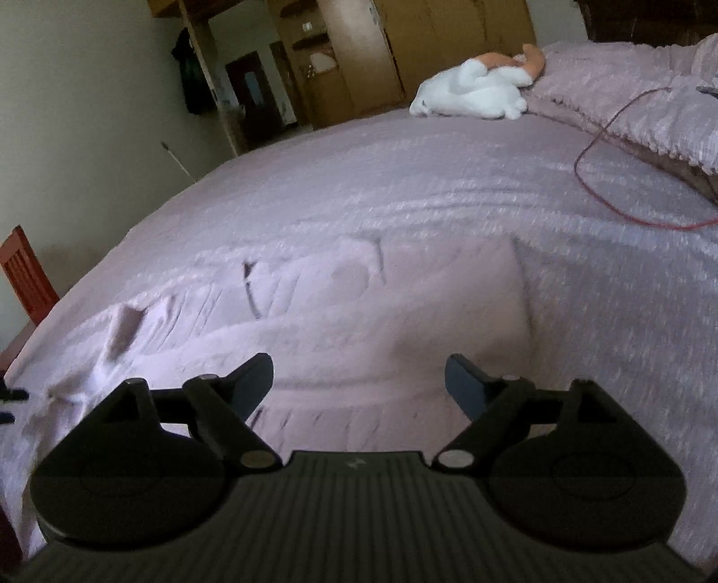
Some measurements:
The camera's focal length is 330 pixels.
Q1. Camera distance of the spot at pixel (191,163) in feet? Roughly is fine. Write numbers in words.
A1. nine feet

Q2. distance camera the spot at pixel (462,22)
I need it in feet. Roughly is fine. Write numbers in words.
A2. seven feet

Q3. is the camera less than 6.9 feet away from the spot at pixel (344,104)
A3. no

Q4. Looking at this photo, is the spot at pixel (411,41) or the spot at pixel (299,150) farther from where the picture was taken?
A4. the spot at pixel (411,41)

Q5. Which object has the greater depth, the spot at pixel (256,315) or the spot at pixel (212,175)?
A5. the spot at pixel (212,175)

